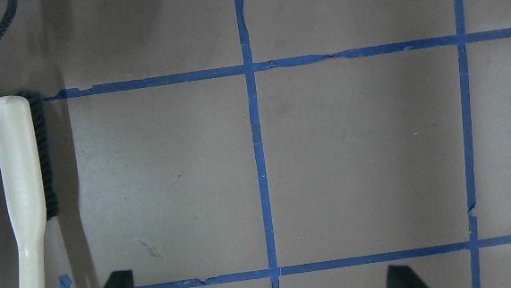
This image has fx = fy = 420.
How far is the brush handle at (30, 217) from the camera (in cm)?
42.0
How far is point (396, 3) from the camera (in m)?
0.454
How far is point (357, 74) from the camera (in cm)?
46.3
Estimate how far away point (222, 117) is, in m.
0.467
